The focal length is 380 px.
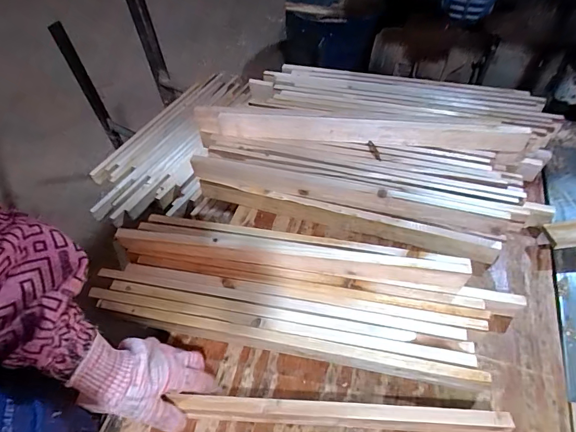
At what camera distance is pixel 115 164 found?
1.024 metres

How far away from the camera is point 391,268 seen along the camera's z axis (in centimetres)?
50.1

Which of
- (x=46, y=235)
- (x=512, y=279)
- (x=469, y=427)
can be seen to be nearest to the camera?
(x=46, y=235)

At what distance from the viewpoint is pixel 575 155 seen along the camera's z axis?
736mm

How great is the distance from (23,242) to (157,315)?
20.3cm

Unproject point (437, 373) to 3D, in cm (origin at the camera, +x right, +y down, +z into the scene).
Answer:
(17.8, 18.8, 45.0)

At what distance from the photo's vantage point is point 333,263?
0.511 metres

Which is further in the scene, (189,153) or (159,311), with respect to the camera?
(189,153)

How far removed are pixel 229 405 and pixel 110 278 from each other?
0.826 feet

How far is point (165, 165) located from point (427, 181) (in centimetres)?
70.7

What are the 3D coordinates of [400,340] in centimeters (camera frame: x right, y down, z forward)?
(14.1, 15.6, 47.2)

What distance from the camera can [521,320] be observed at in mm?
520

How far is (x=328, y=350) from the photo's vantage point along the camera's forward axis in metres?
0.468

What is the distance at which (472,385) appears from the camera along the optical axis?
0.453 m

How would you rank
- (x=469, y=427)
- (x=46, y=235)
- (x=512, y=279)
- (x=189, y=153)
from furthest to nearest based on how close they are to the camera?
1. (x=189, y=153)
2. (x=512, y=279)
3. (x=469, y=427)
4. (x=46, y=235)

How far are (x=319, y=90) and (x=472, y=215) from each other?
1.231 feet

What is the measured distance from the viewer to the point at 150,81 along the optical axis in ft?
5.900

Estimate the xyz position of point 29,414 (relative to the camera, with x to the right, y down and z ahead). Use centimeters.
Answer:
(-24.7, 19.0, 36.1)

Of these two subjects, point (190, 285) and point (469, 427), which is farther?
point (190, 285)

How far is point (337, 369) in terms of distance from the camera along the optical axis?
489 millimetres

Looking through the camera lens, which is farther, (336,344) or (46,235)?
(336,344)

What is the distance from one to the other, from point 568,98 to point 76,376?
3.300ft

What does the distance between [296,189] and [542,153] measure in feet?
1.474
